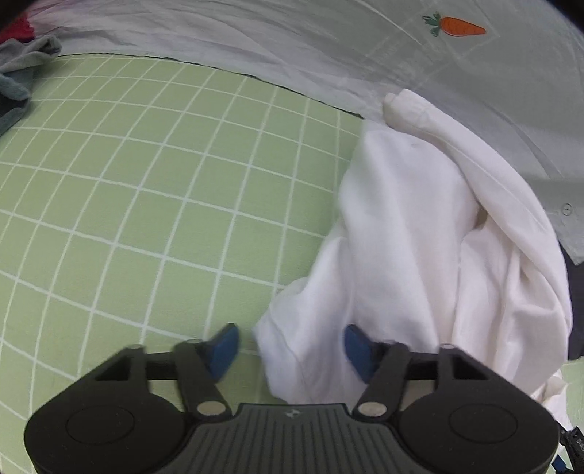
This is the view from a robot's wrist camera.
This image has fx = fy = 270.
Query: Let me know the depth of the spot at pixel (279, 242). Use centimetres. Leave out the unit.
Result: 19.5
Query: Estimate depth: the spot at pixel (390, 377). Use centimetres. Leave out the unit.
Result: 7.2
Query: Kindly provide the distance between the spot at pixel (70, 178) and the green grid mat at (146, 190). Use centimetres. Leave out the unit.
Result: 7.5
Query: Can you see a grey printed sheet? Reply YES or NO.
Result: YES
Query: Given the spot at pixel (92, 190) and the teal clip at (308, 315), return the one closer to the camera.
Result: No teal clip in view
